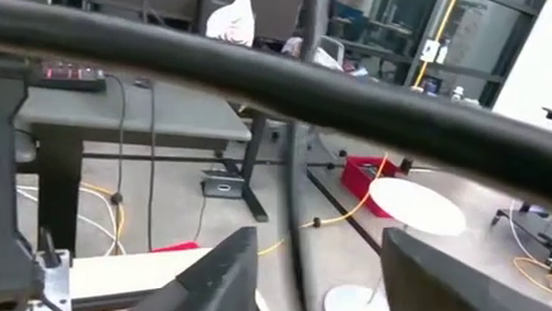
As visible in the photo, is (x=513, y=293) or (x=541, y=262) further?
(x=541, y=262)

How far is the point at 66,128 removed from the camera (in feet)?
2.546

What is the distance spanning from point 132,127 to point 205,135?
15.2cm

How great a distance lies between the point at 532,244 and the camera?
310.3 centimetres

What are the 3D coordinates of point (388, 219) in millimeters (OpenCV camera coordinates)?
(814, 462, 2918)

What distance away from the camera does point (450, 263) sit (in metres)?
0.080

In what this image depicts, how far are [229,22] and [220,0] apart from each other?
287mm

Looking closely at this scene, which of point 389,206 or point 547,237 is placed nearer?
point 389,206

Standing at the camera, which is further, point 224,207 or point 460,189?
point 460,189

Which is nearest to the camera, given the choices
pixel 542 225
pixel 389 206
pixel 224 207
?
pixel 389 206

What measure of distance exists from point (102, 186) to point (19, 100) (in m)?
2.068

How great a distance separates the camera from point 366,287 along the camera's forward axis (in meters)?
2.139

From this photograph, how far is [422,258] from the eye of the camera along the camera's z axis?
3.26 inches

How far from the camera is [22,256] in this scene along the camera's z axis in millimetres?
496

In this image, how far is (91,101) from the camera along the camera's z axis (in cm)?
85.4

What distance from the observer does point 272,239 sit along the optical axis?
7.748 feet

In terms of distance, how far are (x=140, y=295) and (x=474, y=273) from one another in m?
0.697

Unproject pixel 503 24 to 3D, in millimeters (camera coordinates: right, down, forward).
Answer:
(2477, -1423, 4421)

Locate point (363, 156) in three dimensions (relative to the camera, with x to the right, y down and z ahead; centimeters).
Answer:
(77.9, 0.7, 363.0)

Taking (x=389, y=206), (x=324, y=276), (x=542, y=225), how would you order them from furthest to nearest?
(x=542, y=225) > (x=324, y=276) > (x=389, y=206)

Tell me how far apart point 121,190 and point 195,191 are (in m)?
0.445

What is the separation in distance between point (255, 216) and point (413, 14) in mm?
2705

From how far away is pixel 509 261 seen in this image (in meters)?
2.806
